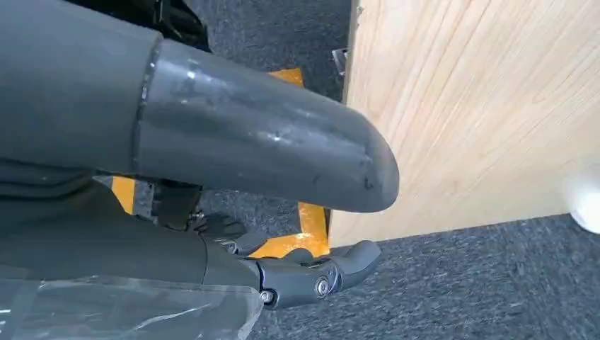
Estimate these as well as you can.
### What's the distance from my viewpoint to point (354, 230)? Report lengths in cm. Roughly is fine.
around 61 centimetres

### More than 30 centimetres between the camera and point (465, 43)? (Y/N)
N

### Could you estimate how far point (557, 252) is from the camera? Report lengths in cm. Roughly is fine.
around 68 centimetres

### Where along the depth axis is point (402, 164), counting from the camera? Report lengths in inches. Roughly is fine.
around 15 inches

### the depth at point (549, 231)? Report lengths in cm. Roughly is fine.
around 70 centimetres

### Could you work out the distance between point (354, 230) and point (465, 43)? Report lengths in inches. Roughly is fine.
around 17 inches

